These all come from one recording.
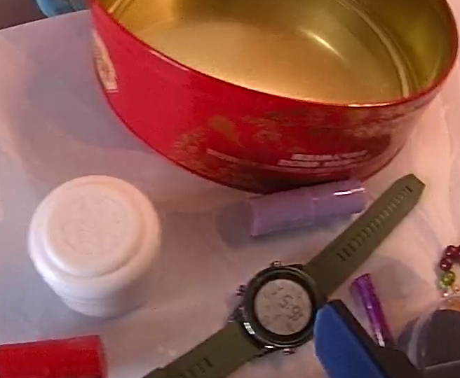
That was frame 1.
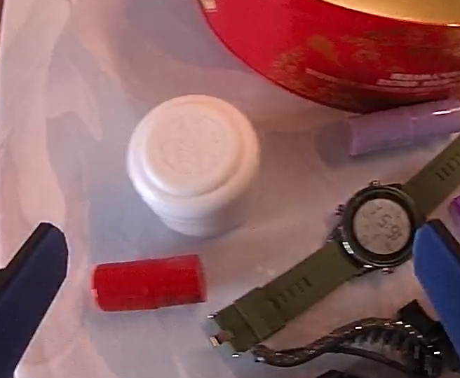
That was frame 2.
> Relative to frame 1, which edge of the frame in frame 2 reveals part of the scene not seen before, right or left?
left
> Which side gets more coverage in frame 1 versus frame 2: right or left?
right
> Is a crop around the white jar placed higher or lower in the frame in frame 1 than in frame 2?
lower
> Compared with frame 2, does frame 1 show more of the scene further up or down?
up
